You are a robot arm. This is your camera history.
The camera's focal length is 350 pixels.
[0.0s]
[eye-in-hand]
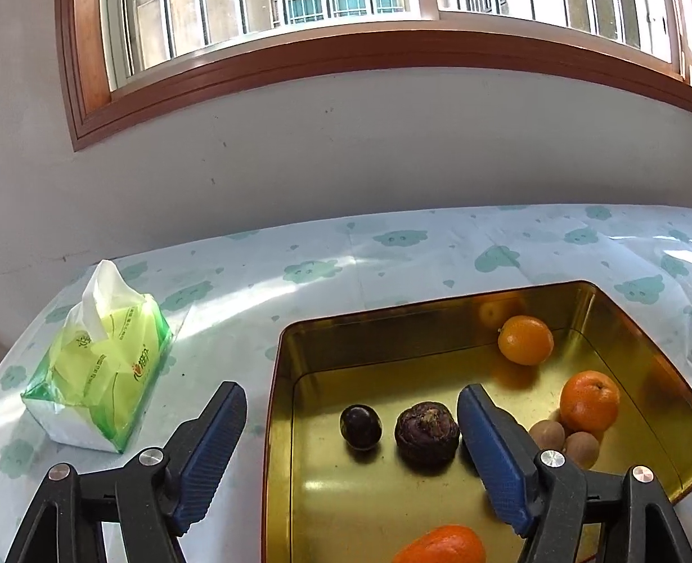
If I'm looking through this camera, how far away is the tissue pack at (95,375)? 192mm.
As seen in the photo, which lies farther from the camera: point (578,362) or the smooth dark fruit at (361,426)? Point (578,362).
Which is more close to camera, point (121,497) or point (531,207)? Point (121,497).
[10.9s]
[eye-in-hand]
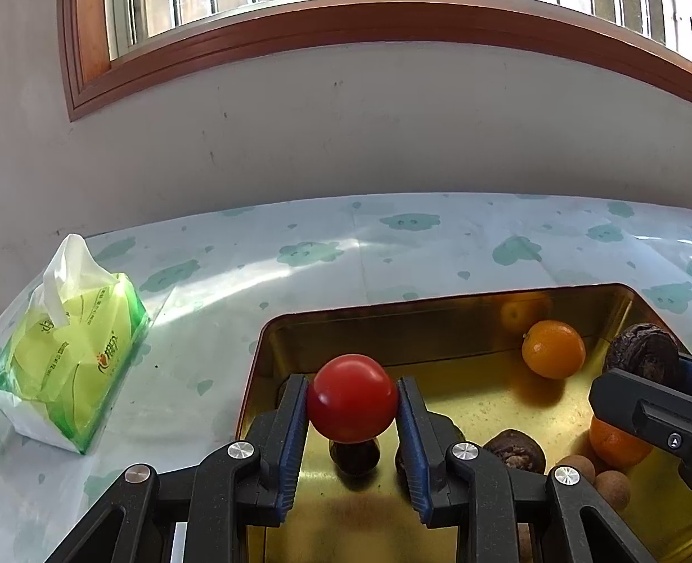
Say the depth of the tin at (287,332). 183mm.
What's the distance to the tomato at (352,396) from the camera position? 103mm.
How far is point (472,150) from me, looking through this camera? 509mm.
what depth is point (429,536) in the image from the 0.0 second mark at 108mm.
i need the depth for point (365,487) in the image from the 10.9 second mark 144mm.
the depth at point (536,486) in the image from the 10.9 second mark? 64mm.
